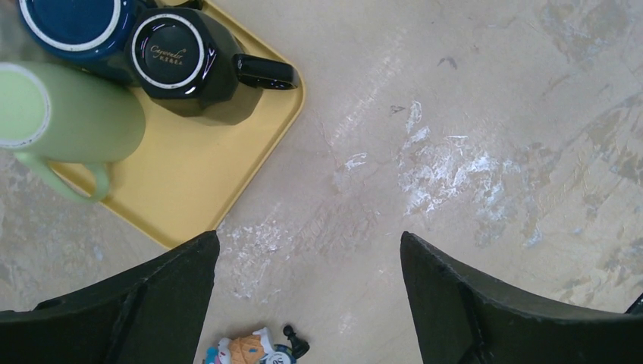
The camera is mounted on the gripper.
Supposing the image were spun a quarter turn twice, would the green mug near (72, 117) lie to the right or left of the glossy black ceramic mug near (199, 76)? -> Right.
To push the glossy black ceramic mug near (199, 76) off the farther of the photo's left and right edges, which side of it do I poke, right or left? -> Left.
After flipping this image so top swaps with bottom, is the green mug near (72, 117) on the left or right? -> Left.
